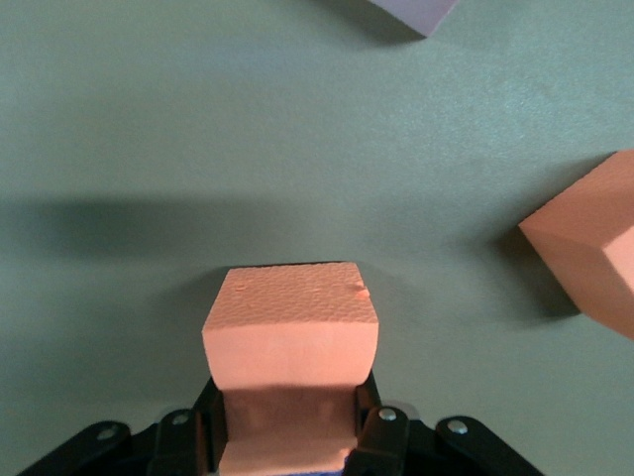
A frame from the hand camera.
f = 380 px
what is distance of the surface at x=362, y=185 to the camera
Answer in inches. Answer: From the lens, the surface at x=362, y=185 is about 7.4 in away.
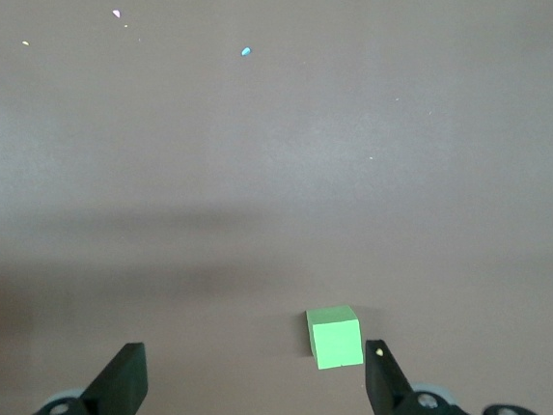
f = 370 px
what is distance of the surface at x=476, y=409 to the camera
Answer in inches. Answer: From the lens, the surface at x=476, y=409 is about 21.3 in away.
